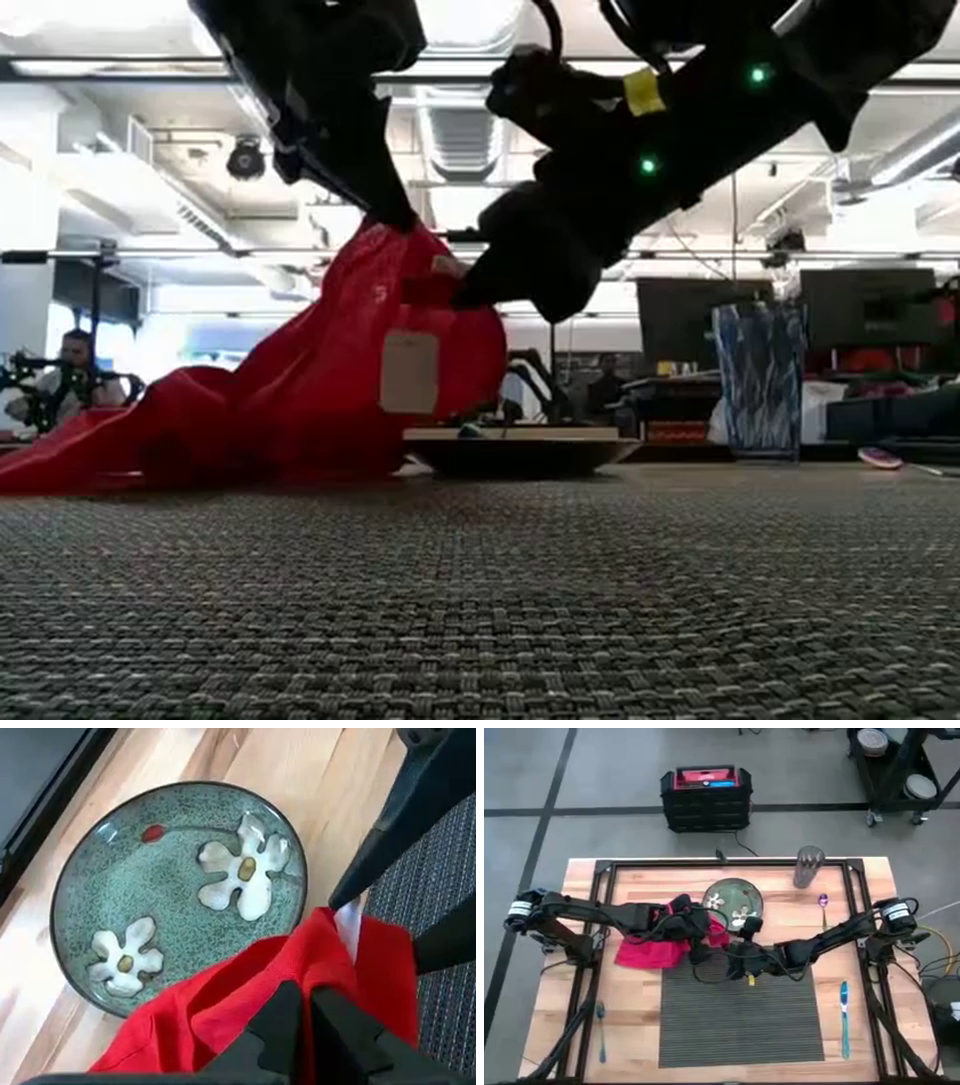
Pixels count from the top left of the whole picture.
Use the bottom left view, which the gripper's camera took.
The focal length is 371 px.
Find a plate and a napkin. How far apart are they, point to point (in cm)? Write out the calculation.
Plate: at (147, 895), depth ≈ 31.2 cm
Napkin: at (242, 998), depth ≈ 12.9 cm
Offset in the image plane ≈ 10.8 cm
Depth offset = 31.2 − 12.9 = 18.3 cm
Straight-line distance = √(offset in the image plane² + depth offset²) = √(10.8² + 18.3²) = 21.2 cm
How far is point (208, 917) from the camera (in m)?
0.296
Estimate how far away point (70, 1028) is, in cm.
29.2
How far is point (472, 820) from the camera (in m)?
0.306
